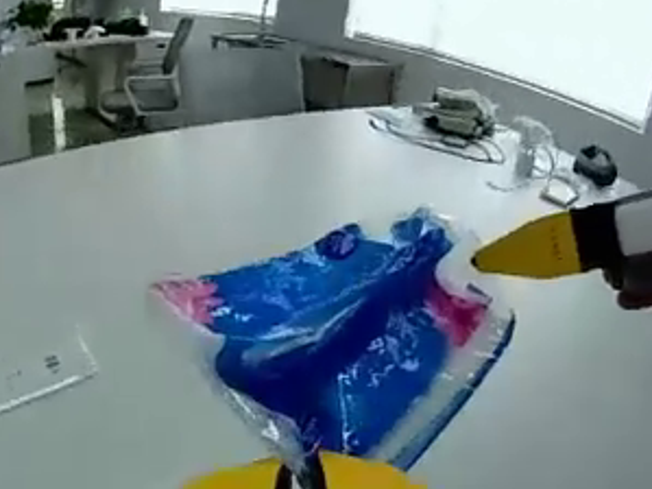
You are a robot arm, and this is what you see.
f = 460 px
The spot at pixel x=369, y=79 is at a depth of 2.17 meters.
Seen from the camera, the spot at pixel x=435, y=103 lies at a depth of 1.44 meters.
Judging by eye, the spot at pixel x=328, y=9 is 2.54 meters from the camera.
